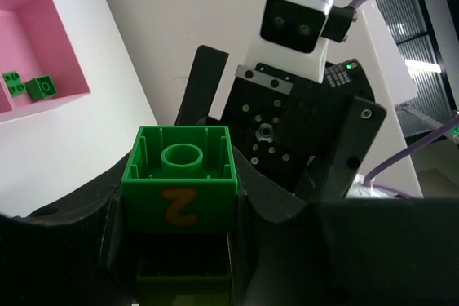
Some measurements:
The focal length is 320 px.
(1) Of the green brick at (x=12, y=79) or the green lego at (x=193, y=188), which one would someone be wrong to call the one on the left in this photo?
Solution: the green lego
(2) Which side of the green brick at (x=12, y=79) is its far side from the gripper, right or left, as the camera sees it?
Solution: left
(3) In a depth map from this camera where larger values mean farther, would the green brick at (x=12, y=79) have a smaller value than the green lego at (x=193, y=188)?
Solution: no
